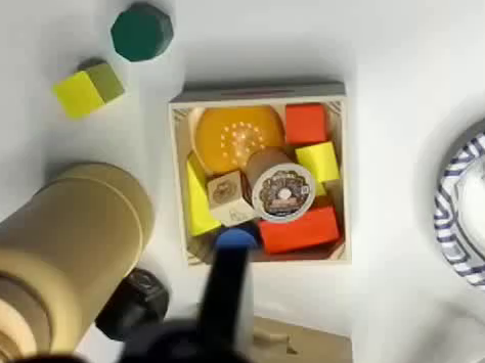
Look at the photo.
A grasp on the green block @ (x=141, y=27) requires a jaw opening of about 41 millimeters.
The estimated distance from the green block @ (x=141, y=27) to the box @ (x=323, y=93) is 144 millimeters.
